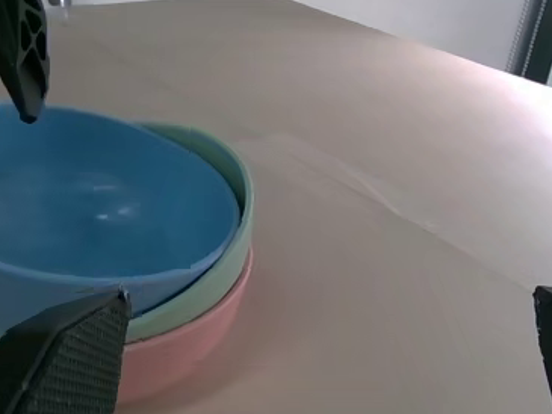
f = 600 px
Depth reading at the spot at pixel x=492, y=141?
52.3 cm.
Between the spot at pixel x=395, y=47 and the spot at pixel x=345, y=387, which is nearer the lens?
The spot at pixel x=345, y=387.
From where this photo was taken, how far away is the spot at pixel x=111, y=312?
9.3 cm.
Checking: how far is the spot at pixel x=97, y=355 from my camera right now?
8.5 cm.
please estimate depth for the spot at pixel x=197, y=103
54.7 cm.
